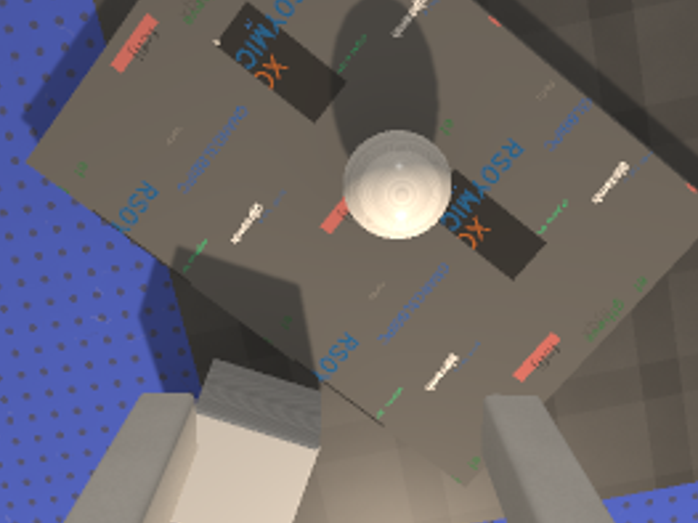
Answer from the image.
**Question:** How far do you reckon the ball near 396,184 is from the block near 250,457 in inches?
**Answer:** Roughly 5 inches.

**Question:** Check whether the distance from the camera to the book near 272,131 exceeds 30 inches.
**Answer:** No.

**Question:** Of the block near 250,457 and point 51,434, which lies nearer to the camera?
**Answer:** The block near 250,457.

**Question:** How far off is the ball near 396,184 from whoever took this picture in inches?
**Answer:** Roughly 10 inches.

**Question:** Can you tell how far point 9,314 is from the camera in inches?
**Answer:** Roughly 12 inches.

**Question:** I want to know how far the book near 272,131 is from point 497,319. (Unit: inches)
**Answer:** Roughly 5 inches.

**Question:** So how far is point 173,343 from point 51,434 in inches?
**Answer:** Roughly 3 inches.

